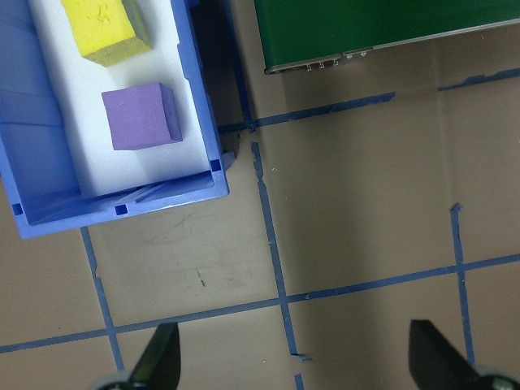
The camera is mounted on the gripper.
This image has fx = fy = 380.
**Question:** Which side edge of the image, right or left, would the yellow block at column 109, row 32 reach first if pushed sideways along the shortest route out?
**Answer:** left

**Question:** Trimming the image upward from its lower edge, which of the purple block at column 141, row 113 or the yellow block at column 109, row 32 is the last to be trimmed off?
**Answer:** the yellow block

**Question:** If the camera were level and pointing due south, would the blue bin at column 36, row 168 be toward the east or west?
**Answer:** east

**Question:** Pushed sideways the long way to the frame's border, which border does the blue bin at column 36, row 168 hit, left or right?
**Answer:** right

